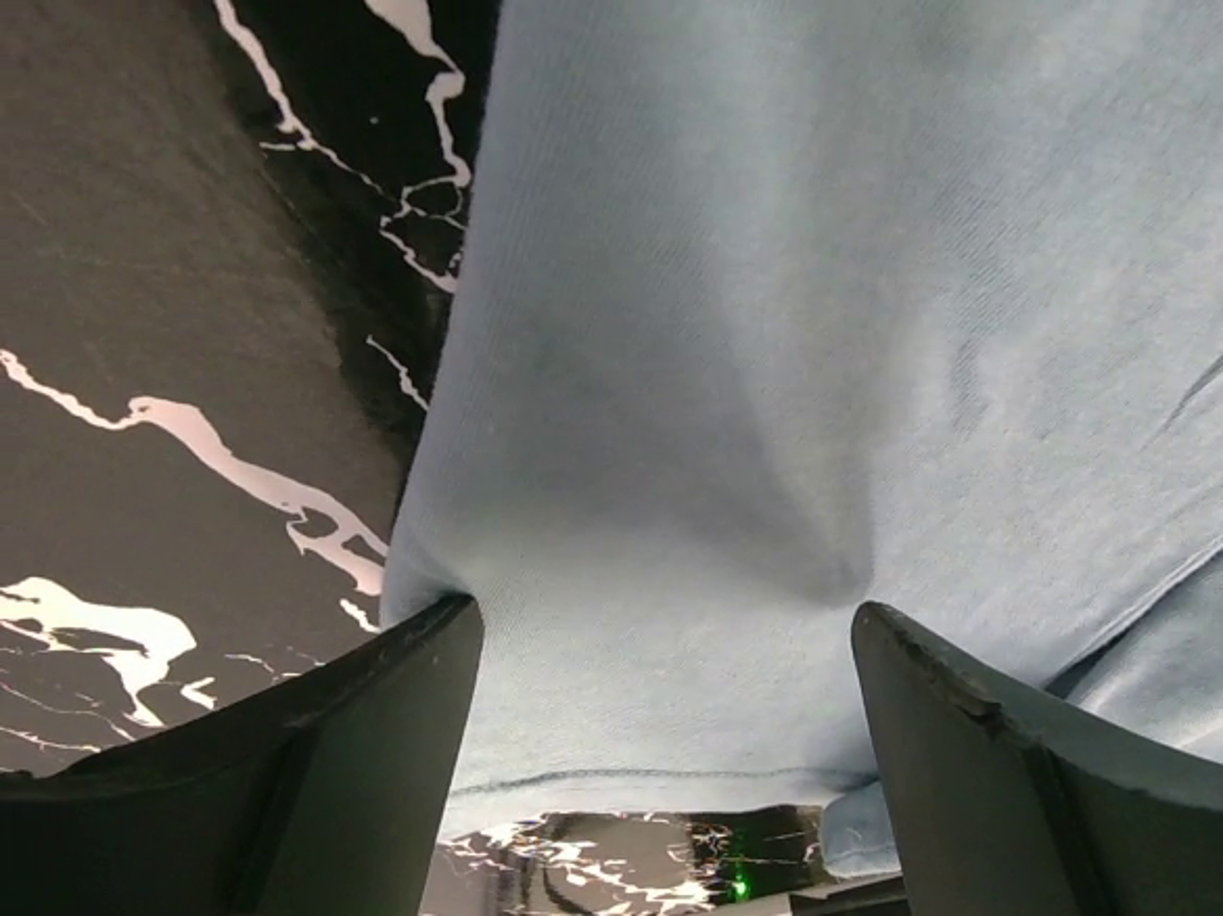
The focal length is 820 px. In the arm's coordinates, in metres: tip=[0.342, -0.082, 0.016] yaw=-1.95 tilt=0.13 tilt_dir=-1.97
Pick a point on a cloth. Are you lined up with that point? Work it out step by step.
Cloth: pixel (927, 308)
Where the gripper would land: (659, 598)
Gap right in the image ≈ 0.034 m
Gap up in the image ≈ 0.064 m
Image right, in the arm's axes = (cos(yaw), sin(yaw)) = (cos(-1.95), sin(-1.95)) = (-0.370, -0.929)
Image up, in the arm's axes = (-sin(yaw), cos(yaw)) = (0.929, -0.370)
Move = gap right * image right + gap up * image up = 0.034 * (-0.370, -0.929) + 0.064 * (0.929, -0.370) = (0.047, -0.055) m
New position = tip + move = (0.342, -0.082) + (0.047, -0.055) = (0.389, -0.137) m
Distance to move = sqrt(0.047^2 + (-0.055)^2) = 0.072 m
Lined up (within 0.02 m)? 0.072 >= 0.02, so no
